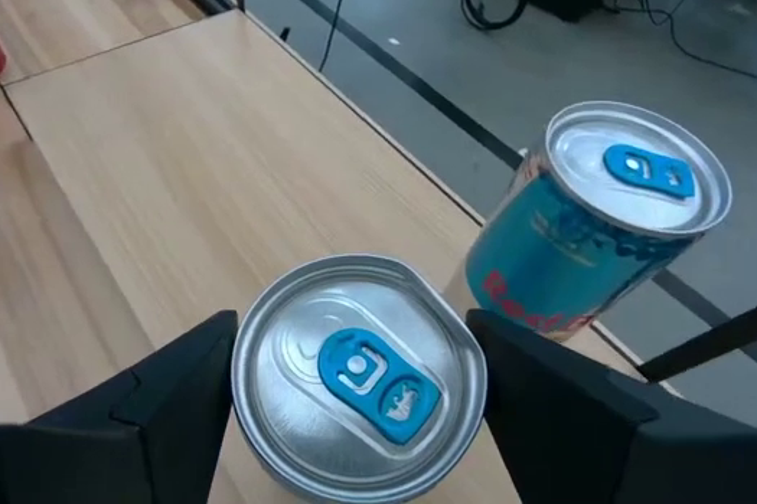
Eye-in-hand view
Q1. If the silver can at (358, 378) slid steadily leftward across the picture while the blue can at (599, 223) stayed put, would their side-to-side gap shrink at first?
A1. no

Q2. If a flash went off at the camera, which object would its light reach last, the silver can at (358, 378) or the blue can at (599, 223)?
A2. the blue can

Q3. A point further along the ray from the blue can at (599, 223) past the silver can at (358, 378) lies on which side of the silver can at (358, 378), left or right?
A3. left

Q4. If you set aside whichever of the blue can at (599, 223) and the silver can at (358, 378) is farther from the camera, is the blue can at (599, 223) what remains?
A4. no

